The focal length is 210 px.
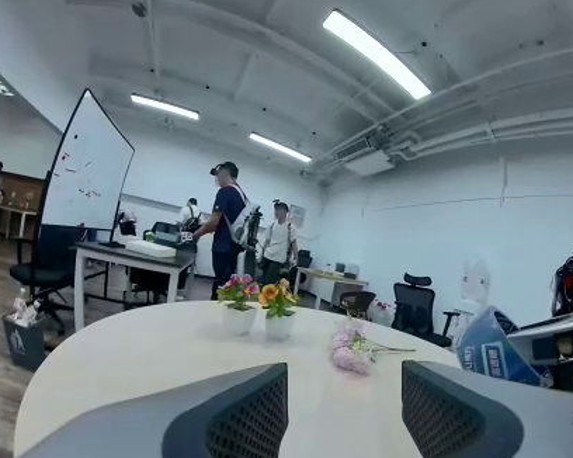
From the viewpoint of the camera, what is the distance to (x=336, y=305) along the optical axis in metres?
4.271

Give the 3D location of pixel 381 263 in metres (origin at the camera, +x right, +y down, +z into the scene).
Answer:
(1.663, 0.590, 3.467)

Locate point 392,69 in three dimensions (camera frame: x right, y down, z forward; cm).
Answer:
(91.9, -162.2, 171.9)

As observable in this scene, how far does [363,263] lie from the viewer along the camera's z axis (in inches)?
154.34

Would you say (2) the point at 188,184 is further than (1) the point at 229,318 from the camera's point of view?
Yes

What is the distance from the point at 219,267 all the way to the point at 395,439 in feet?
6.538

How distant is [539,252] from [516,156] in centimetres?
133.6

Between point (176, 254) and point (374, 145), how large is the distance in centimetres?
328.0

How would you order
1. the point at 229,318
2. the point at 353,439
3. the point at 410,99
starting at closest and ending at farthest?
the point at 353,439 < the point at 229,318 < the point at 410,99

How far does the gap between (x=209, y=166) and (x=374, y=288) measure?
14.741ft

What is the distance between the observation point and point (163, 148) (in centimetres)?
469.9

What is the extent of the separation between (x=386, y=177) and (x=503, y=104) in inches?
96.23

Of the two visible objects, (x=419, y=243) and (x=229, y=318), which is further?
(x=419, y=243)

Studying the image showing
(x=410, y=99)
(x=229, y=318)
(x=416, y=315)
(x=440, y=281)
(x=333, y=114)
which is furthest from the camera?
(x=333, y=114)

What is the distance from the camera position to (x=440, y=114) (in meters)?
2.516

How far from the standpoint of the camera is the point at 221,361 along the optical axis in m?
0.381

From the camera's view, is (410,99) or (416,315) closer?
(416,315)

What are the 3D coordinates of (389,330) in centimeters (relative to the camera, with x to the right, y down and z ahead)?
(40.7, 41.4, 72.7)

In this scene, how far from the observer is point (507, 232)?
5.421 ft

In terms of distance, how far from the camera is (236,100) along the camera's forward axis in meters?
4.006

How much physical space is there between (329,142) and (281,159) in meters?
1.372

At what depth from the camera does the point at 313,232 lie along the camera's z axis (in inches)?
236.64

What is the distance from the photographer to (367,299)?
2.894 meters
